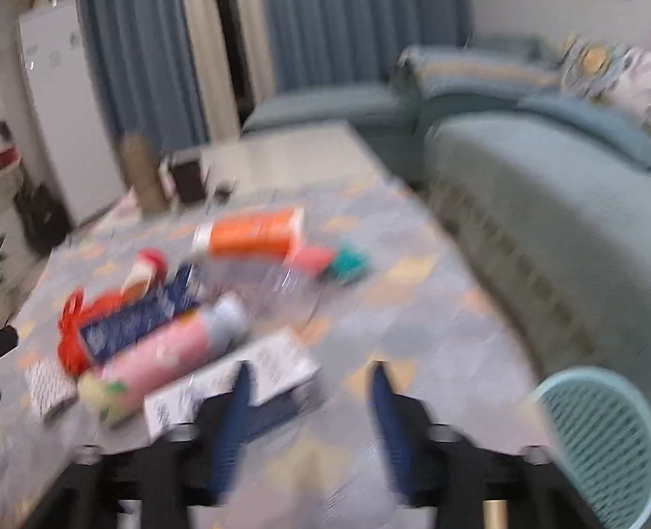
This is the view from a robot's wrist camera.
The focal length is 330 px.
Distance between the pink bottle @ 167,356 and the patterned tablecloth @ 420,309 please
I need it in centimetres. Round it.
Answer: A string stretched from the pink bottle @ 167,356 to the patterned tablecloth @ 420,309 would measure 23 cm.
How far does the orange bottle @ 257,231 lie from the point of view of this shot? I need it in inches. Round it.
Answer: In this image, the depth of the orange bottle @ 257,231 is roughly 13 in.
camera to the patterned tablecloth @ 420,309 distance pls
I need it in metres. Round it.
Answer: From the lens, the patterned tablecloth @ 420,309 is about 0.30 m away.
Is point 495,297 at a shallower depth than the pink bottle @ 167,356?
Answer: no
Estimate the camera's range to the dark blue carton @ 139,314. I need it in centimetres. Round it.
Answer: In this image, the depth of the dark blue carton @ 139,314 is roughly 26 cm.
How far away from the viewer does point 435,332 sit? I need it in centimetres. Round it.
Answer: The depth of point 435,332 is 28 cm.
